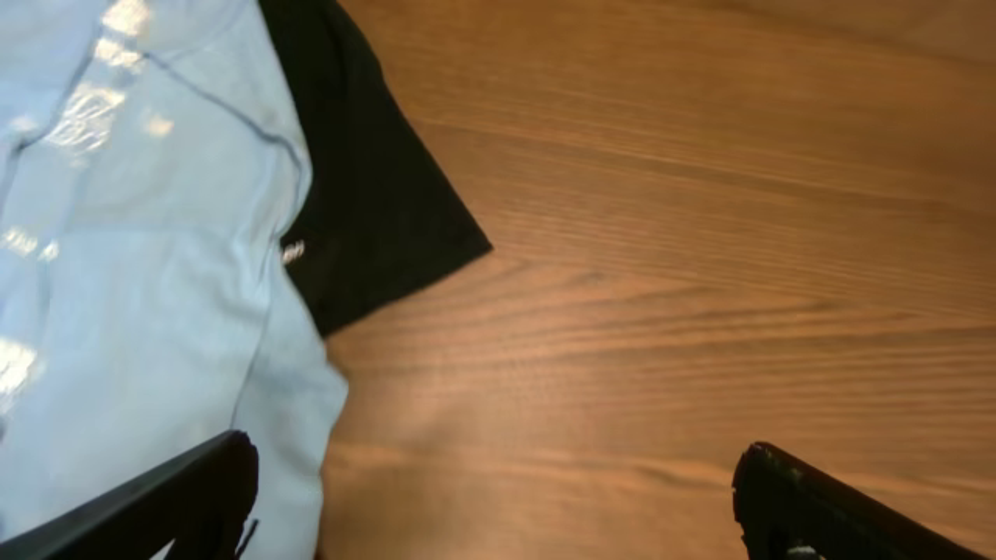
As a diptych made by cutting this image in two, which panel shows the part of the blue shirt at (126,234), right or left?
Left.

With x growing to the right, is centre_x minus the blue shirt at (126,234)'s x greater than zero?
Yes.

